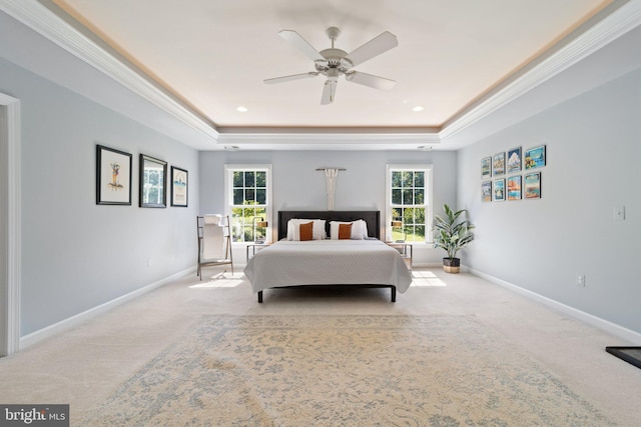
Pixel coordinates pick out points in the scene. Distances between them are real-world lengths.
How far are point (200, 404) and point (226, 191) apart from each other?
4819mm

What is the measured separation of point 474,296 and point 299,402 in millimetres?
3130

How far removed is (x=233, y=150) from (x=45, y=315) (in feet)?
13.3

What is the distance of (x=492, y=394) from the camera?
189 centimetres

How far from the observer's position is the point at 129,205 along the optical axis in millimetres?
3992

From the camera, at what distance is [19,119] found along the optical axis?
2520 millimetres

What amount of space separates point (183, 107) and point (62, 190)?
5.77 ft

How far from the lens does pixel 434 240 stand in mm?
6227

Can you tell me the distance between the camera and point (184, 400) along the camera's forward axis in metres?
1.84

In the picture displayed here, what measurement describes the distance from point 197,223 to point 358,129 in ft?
11.0

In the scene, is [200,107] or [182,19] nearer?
[182,19]

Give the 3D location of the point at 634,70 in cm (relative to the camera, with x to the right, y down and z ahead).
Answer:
(272, -124, 266)

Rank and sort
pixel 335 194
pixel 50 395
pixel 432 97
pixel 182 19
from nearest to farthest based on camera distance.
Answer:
pixel 50 395 → pixel 182 19 → pixel 432 97 → pixel 335 194

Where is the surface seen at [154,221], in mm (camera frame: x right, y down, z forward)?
(-2469, 119, 4586)

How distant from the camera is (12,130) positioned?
2.46 metres

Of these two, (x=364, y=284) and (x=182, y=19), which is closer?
(x=182, y=19)

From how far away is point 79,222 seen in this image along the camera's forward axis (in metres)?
3.18

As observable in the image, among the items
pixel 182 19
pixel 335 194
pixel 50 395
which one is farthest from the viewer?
pixel 335 194

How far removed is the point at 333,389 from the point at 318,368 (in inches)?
10.6

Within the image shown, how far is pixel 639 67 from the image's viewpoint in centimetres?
261

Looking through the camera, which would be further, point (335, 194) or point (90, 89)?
point (335, 194)

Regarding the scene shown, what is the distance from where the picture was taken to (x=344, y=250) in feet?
12.9

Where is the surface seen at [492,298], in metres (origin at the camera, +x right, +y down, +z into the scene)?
(2.23, 1.10, 3.99)
